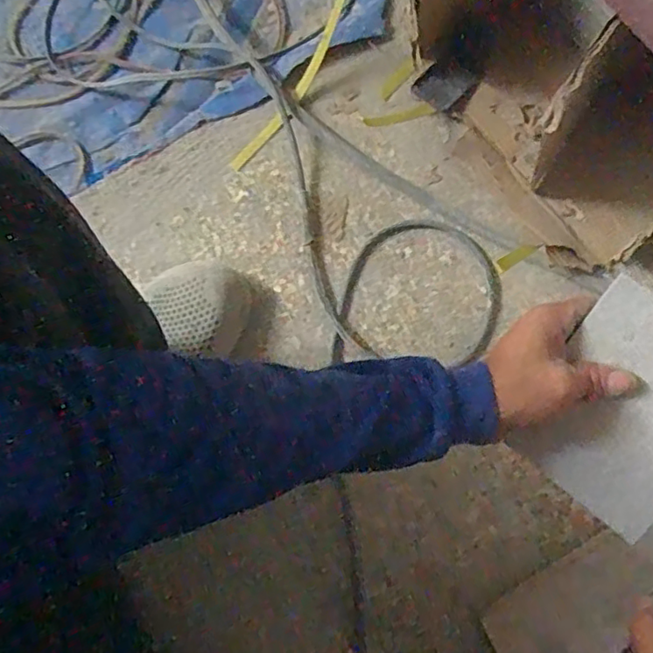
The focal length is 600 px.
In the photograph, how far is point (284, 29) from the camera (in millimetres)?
718

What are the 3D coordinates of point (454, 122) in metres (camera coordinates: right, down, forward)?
(0.140, -0.222, 0.611)

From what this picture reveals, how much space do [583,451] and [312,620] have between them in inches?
11.58

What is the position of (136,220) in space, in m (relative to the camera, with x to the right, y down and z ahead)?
(-0.197, -0.118, 0.665)

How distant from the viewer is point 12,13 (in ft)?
2.619

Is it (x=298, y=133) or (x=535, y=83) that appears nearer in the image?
(x=535, y=83)

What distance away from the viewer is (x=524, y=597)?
0.542 meters

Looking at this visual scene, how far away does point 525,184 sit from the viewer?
22.89 inches

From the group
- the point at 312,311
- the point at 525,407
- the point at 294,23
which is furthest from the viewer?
the point at 294,23

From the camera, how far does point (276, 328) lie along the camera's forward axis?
630 millimetres

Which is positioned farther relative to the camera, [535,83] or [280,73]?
[280,73]

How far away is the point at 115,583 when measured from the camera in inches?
19.86

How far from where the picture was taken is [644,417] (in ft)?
1.254

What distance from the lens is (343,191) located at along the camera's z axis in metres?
0.627

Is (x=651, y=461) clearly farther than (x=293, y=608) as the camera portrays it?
No

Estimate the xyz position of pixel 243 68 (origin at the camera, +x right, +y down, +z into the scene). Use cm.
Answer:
(-8.8, -28.5, 64.2)

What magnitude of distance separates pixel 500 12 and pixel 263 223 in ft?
1.078

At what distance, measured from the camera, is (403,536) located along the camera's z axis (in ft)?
1.898

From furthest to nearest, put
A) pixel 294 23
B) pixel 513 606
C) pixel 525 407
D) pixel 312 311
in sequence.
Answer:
1. pixel 294 23
2. pixel 312 311
3. pixel 513 606
4. pixel 525 407

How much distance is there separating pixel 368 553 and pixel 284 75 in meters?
0.495

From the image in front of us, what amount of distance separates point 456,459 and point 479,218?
0.243 meters

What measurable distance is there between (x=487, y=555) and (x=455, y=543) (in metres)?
0.030

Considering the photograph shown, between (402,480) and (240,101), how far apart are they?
43.6cm
